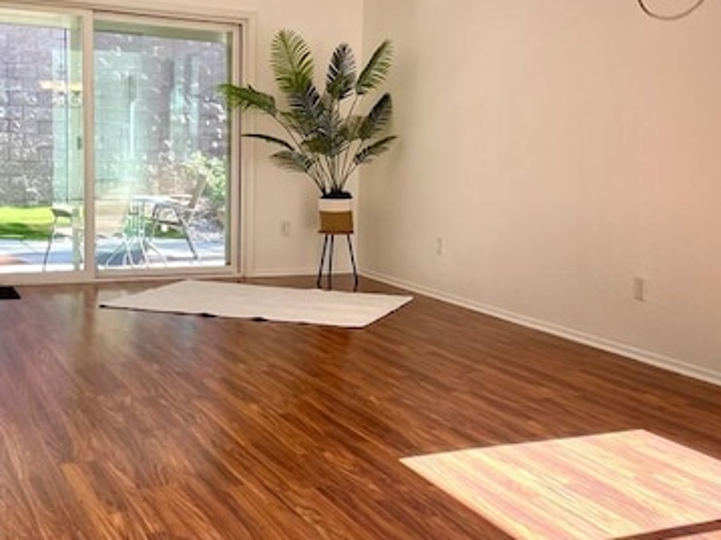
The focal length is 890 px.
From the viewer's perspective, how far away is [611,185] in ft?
16.1

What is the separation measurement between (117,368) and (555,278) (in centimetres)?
260

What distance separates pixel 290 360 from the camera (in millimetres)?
4531

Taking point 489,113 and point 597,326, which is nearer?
point 597,326

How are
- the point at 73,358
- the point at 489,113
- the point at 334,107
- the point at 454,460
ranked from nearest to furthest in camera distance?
the point at 454,460 < the point at 73,358 < the point at 489,113 < the point at 334,107

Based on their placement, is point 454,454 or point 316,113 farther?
point 316,113

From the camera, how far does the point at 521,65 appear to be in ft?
18.4

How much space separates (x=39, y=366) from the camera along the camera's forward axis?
14.1ft

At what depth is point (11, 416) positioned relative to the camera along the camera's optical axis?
3508mm

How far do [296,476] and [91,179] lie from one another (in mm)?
4515

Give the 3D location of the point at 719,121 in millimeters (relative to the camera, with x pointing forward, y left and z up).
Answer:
(4207, -1724, 712)

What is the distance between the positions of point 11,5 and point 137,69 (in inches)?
38.3

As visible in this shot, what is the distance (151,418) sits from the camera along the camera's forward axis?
353cm

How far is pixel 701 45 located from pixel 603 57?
2.30 ft

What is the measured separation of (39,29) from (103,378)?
3624mm

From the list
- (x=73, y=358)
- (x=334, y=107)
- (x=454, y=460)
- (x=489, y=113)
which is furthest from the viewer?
(x=334, y=107)

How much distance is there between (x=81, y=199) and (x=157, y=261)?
2.53 ft

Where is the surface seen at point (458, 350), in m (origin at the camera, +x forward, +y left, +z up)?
(4.86, -0.54, -0.44)

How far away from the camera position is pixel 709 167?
427 centimetres

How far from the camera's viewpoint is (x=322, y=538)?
2477mm

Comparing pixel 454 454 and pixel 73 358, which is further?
pixel 73 358

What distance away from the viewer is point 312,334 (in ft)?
17.0

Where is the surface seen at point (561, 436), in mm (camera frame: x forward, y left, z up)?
(3434, -779, -646)
